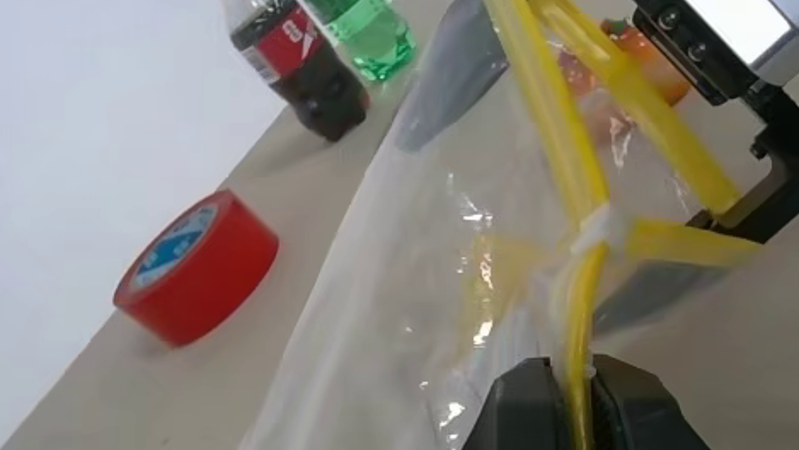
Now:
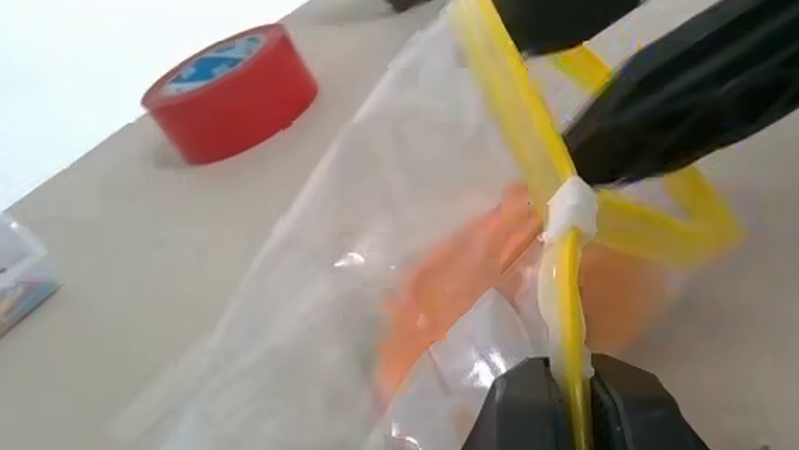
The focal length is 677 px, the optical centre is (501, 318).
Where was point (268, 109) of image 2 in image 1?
[236, 274]
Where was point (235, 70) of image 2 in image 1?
[197, 245]
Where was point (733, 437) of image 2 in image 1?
out of view
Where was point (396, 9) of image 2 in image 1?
[331, 140]
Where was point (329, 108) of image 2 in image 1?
[295, 253]
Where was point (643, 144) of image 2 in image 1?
moved
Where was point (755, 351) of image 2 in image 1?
[788, 404]
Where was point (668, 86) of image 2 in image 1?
moved
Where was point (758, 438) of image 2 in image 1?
out of view
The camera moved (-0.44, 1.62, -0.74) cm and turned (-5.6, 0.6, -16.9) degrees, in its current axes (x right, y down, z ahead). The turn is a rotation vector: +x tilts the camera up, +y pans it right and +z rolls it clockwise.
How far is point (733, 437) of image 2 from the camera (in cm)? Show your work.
Same point in image 1: out of view, so can't triangulate
Depth ~ 16.8 cm
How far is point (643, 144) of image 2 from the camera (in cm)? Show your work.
Same point in image 1: it moved, so can't triangulate
Depth ~ 13.6 cm
